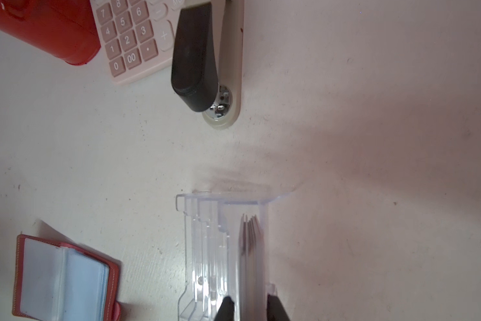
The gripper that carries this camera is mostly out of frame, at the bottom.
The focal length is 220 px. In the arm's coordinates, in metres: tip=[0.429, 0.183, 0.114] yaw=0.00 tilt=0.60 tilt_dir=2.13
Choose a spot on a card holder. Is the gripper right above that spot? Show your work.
Card holder: pixel (65, 279)
Going straight down, the gripper lands at: (283, 250)
Offset right in the picture: about -0.272 m
Offset up in the picture: about -0.055 m
Picture right, in the arm's axes = (cos(yaw), sin(yaw)) = (cos(0.00), sin(0.00)) = (1.000, 0.000)
Picture up, in the arm's axes = (-sin(yaw), cos(yaw)) = (0.000, 1.000)
Move = offset right * picture right + offset up * picture up = -0.272 * (1.000, 0.000) + (-0.055) * (0.000, 1.000) = (-0.272, -0.055) m
New position = tip + move = (0.429, 0.183) + (-0.272, -0.055) = (0.157, 0.128) m
Length of the move = sqrt((-0.272)^2 + (-0.055)^2) = 0.278 m
Lined up (within 0.02 m)? 0.278 >= 0.02, so no
